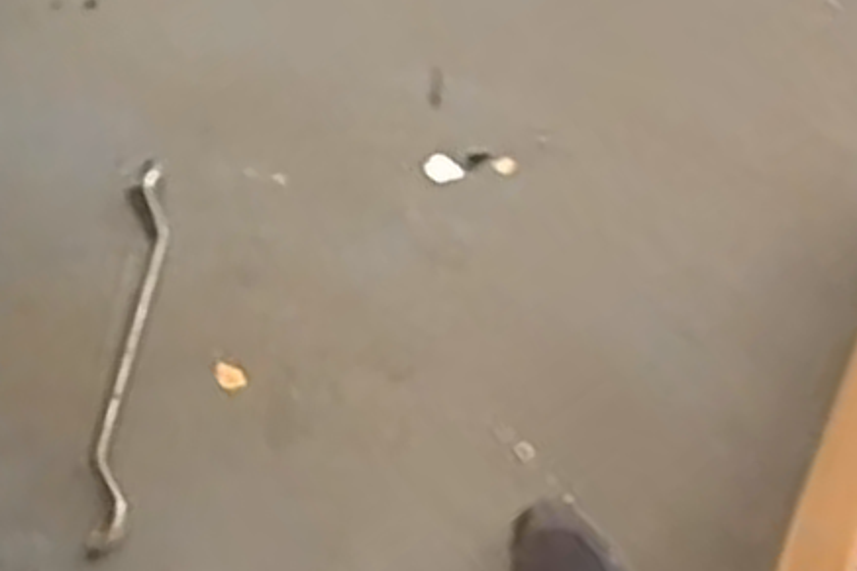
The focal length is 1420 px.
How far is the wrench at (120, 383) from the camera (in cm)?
140.5
